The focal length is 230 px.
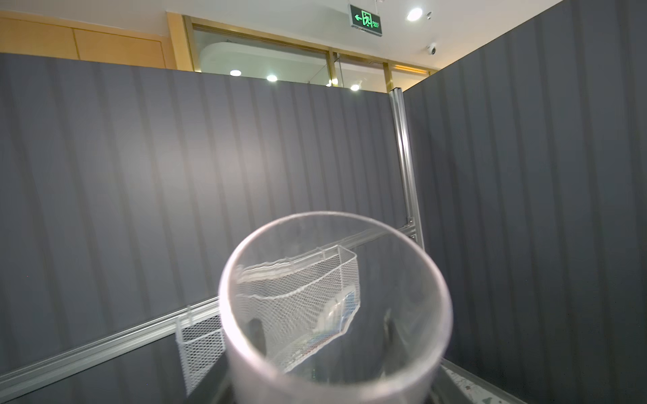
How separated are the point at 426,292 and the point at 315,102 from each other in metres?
0.669

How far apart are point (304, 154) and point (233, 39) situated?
2.068 m

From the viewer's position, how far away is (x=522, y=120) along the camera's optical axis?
56.7 cm

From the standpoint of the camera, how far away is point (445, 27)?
7.855ft

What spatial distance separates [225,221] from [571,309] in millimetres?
857

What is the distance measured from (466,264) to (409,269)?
817 millimetres

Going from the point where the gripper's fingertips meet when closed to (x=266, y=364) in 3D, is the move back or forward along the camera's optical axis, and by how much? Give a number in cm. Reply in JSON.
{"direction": "back", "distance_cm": 4.6}

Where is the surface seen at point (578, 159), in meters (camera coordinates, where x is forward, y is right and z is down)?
(0.500, 0.564, -0.089)

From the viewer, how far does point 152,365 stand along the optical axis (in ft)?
1.461

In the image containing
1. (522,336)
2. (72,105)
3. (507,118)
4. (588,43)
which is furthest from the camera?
(522,336)

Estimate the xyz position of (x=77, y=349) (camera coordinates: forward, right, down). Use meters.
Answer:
(0.388, -0.423, 0.236)

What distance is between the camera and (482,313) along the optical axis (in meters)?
0.731

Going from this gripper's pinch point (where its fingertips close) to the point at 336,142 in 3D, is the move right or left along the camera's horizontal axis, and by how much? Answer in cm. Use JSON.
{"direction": "right", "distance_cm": 4.1}

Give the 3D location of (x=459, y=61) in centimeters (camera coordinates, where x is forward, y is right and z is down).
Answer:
(65.7, 39.5, -38.2)

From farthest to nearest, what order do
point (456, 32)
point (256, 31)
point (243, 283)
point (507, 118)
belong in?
point (456, 32), point (256, 31), point (507, 118), point (243, 283)

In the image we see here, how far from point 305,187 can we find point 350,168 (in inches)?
6.92

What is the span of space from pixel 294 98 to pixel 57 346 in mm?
667

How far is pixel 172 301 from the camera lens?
467 millimetres

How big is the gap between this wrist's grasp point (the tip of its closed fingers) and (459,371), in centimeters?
94.5

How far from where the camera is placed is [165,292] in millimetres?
462

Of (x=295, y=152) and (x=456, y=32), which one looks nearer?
(x=295, y=152)

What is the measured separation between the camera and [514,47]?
0.554 m

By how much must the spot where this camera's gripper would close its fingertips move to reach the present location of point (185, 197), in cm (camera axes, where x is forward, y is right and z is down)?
(39.1, -29.6, -6.1)

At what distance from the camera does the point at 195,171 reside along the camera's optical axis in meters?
0.496

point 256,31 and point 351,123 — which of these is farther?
point 256,31

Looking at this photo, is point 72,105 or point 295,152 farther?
point 295,152

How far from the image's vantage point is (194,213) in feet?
1.619
